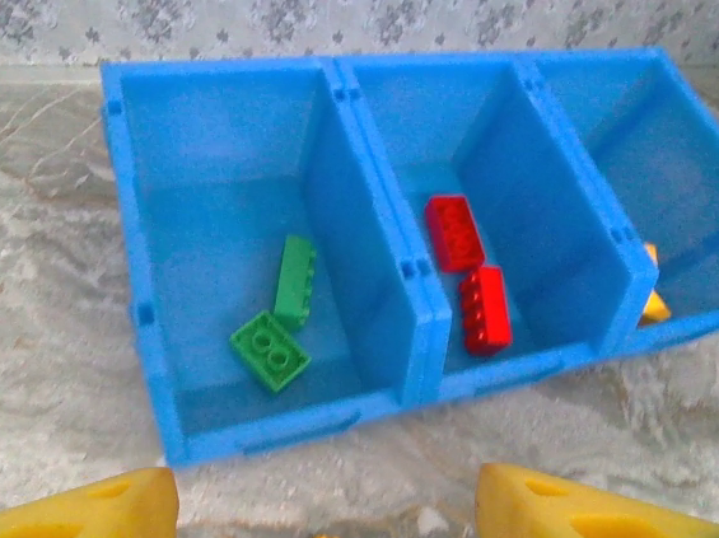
**Question:** Is the gripper's horizontal pixel coordinate larger or smaller than the green block at (x=262, y=342)'s, when x is measured from the left edge of the camera image?
**Answer:** larger

**Question:** If a hook dragged the blue three-part bin at (x=582, y=155) horizontally until it lined up with the picture's centre, would it move left or right?
**Answer:** left

**Question:** To crop the red block at (x=452, y=225) out of the photo while keeping the green block at (x=262, y=342), which edge should you trim from: bottom or top?
**Answer:** top

**Question:** Turn the picture upside down. Is the green block at (x=262, y=342) now to the right or left of the red block at (x=452, y=225)?
**Answer:** right

